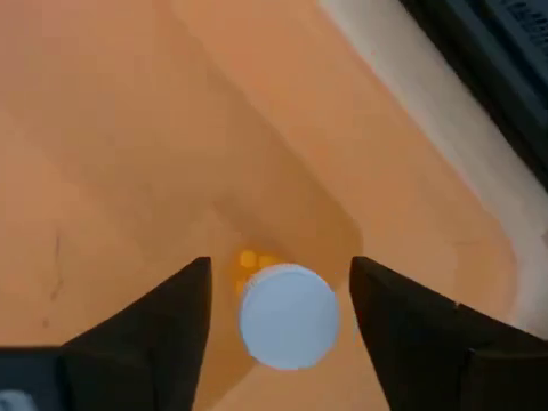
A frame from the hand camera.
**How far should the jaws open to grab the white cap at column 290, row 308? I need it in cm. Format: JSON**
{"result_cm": 2.5}

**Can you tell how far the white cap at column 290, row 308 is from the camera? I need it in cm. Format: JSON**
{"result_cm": 9.3}

